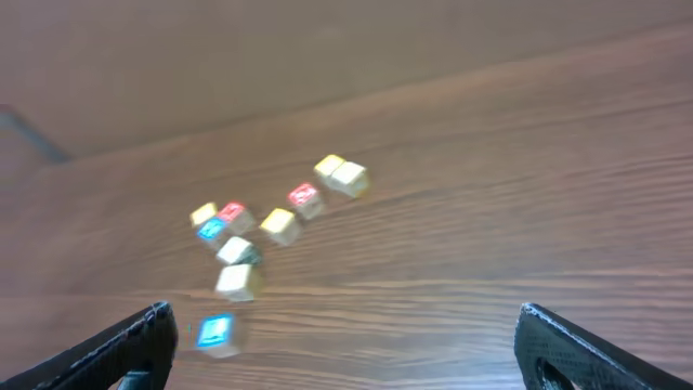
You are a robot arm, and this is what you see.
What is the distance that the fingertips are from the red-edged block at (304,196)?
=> 0.354 m
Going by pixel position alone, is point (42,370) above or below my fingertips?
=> below
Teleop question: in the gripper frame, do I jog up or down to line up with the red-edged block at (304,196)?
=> down
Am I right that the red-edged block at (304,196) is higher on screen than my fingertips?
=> yes
